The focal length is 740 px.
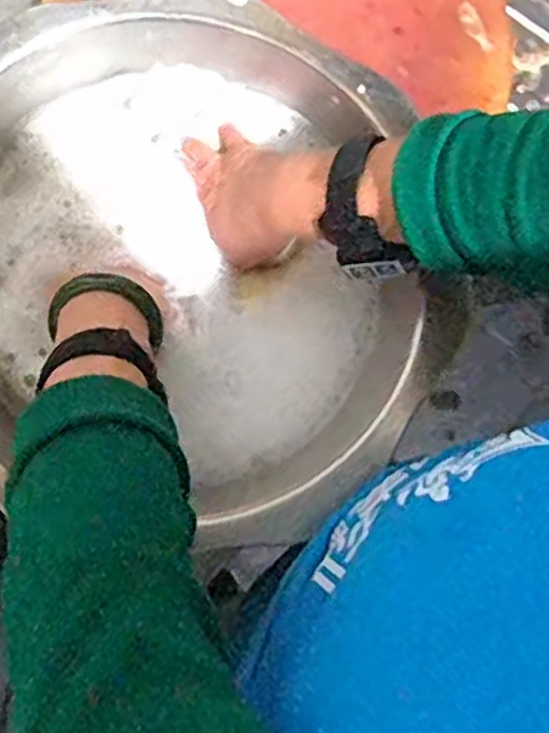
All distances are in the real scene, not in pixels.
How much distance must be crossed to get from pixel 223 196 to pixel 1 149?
0.175 m

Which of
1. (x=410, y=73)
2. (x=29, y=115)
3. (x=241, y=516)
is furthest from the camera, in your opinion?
(x=410, y=73)

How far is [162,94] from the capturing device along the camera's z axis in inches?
22.07

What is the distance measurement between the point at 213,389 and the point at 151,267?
4.05 inches

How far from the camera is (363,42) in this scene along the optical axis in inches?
25.18

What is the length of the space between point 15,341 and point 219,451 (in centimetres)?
16.4

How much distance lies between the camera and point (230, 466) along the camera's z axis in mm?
505

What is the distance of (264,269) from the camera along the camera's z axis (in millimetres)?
551

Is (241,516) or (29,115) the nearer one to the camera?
(241,516)

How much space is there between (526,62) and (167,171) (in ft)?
1.204

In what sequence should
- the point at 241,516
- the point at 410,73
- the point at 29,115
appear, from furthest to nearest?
the point at 410,73
the point at 29,115
the point at 241,516

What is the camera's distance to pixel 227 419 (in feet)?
1.693

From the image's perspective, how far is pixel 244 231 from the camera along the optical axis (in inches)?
20.25

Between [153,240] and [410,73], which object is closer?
[153,240]

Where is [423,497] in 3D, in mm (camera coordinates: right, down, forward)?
(58, 50, 344)

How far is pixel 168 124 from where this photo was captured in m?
0.564

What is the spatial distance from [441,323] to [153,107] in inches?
10.65

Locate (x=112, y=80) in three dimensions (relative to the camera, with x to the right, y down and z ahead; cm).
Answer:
(-12.8, -22.6, 55.3)

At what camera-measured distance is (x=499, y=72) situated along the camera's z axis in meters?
0.643

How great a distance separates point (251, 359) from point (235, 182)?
12.4 centimetres

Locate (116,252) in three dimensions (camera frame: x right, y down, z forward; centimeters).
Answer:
(-11.9, -8.4, 54.5)

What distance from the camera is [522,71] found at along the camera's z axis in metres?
0.693
